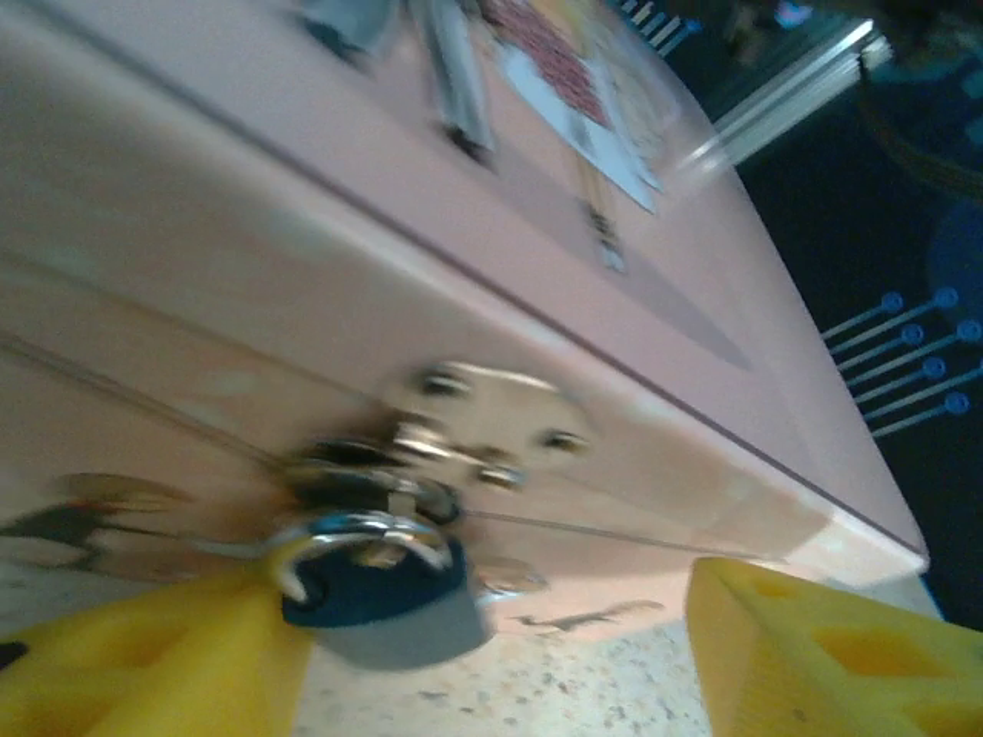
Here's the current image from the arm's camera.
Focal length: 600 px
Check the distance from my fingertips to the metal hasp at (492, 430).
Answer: ~4.1 cm.
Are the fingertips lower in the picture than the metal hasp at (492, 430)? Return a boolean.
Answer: True.
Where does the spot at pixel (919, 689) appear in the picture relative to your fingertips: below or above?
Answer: Below.
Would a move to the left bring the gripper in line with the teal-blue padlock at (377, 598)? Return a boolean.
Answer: True
